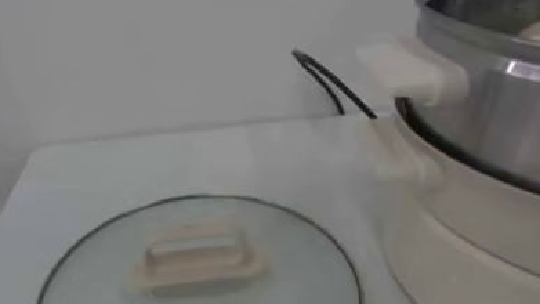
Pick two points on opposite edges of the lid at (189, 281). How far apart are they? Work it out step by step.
True size ~ 27.4 cm
Endpoints: (49, 279), (358, 285)
Size in the image = sqrt((358 - 49)**2 + (285 - 279)**2) = 309 px
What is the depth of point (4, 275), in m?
0.427
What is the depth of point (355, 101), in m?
0.496
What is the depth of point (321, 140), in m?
0.587
